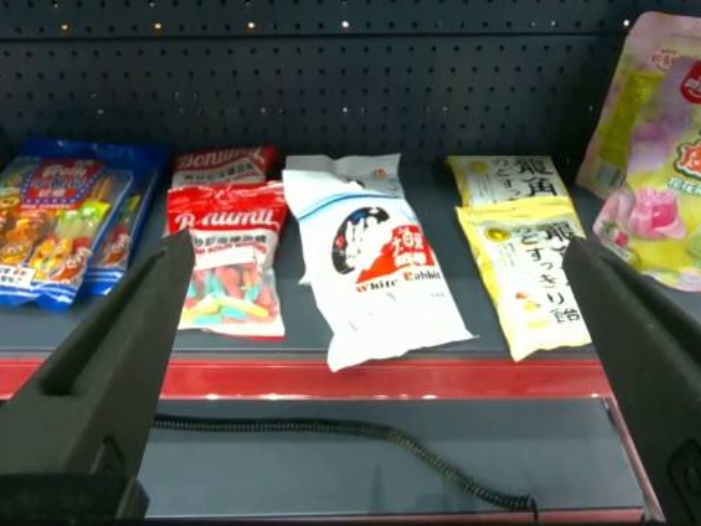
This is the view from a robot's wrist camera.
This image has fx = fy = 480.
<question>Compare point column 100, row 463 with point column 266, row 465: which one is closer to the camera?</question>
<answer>point column 100, row 463</answer>
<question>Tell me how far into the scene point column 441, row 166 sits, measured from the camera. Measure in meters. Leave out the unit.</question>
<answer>0.566</answer>
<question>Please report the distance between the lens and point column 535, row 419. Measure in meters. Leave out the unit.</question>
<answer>0.725</answer>
